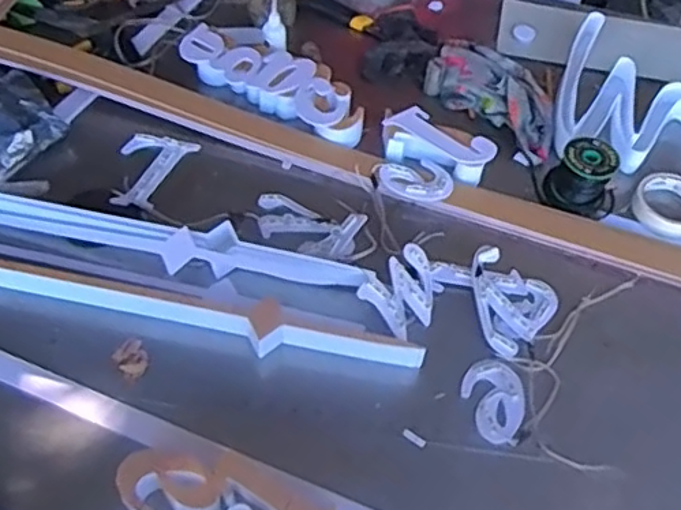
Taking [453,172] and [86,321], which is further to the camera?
[453,172]

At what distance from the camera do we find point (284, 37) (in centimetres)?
111.7

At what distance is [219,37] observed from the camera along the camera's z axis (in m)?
1.12

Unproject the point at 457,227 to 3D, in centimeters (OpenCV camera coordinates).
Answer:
(14.6, -3.5, 95.2)

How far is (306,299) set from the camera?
2.906 ft

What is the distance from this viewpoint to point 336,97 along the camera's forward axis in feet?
3.42

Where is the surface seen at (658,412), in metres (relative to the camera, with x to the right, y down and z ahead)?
(0.340, 0.169, 0.819)

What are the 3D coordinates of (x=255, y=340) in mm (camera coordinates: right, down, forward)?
(-93, 93, 834)

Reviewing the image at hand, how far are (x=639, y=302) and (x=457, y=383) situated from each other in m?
0.25

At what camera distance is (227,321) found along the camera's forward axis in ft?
2.77

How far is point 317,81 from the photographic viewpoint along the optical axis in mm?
1060

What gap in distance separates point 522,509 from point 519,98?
0.57 m

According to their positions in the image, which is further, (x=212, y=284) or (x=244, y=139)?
(x=244, y=139)

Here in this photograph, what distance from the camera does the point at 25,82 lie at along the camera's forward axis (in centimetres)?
106.3

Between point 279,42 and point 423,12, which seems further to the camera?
point 423,12

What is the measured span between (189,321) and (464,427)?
32.1 centimetres

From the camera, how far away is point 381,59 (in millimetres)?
1148

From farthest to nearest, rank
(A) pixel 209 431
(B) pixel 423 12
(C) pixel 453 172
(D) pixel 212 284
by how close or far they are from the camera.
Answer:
(B) pixel 423 12
(C) pixel 453 172
(D) pixel 212 284
(A) pixel 209 431

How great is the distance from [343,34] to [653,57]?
467mm

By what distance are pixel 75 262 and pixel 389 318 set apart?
14.89 inches

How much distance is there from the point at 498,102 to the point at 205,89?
1.381 ft

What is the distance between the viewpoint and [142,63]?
3.651 feet

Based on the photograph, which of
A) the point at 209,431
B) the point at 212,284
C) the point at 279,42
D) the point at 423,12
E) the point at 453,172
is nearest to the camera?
the point at 209,431
